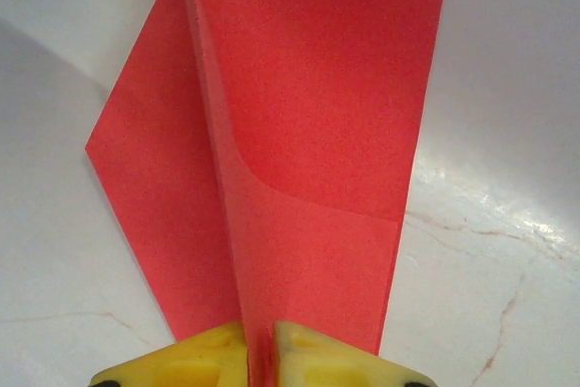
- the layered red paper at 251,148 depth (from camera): 12.2 cm
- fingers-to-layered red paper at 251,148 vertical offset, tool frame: up: 3.1 cm
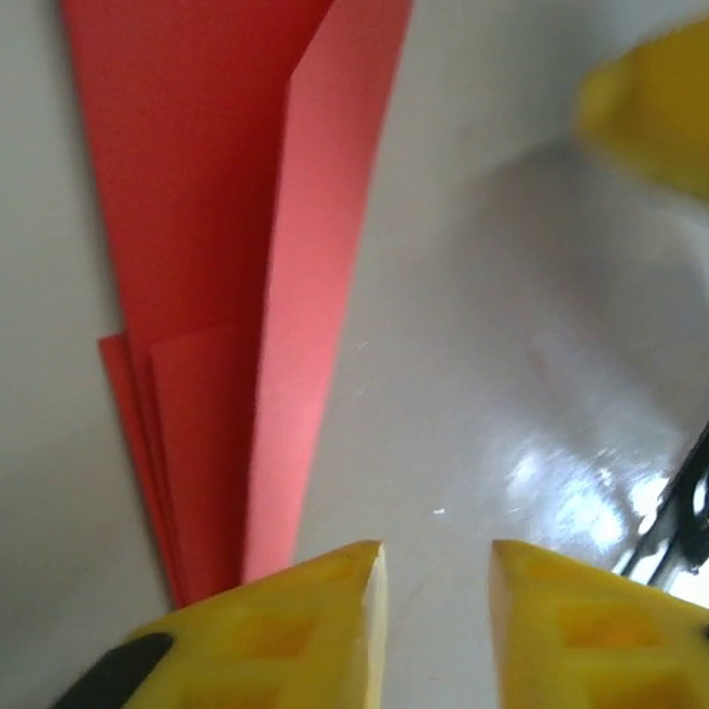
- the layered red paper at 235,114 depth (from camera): 10.7 cm
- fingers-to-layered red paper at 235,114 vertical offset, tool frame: up: 6.6 cm
